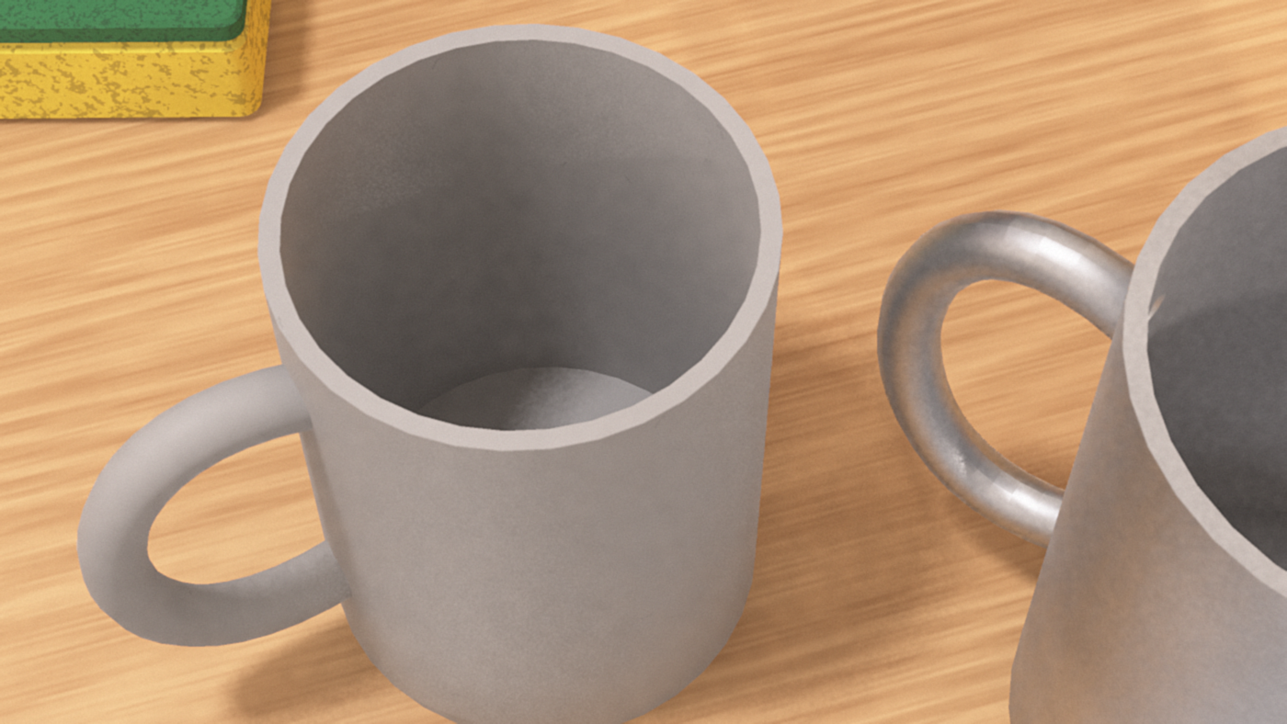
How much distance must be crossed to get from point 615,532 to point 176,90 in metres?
0.162

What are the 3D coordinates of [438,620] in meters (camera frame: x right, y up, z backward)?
(-0.031, -0.039, -0.354)

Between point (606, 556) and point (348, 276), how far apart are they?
0.065 meters

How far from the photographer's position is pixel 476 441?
0.306 meters

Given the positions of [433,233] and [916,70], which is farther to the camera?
[916,70]

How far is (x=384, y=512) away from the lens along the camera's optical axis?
33.1cm

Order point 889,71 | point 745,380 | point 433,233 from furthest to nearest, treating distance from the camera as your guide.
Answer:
1. point 889,71
2. point 433,233
3. point 745,380

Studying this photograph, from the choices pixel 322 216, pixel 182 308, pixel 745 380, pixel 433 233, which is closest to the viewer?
pixel 745 380

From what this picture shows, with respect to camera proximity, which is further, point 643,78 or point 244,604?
point 244,604

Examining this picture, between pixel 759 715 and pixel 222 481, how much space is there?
4.05 inches

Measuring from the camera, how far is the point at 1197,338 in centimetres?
34.8

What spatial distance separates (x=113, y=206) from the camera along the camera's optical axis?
44.2 centimetres

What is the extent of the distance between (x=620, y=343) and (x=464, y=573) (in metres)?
0.080

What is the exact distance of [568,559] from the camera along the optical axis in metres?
0.332

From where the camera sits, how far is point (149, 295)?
16.98 inches

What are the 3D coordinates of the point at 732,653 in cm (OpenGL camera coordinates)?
(1.5, -4.9, -39.2)

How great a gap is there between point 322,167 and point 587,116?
4.3 cm

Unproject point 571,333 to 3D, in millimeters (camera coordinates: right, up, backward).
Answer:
(-13, 5, -408)

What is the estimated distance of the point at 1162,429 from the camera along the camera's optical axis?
0.288 meters

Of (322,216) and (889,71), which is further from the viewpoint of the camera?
(889,71)

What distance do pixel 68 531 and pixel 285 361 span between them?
0.322 feet

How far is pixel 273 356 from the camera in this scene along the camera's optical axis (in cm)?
42.4

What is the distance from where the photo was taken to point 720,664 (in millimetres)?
391
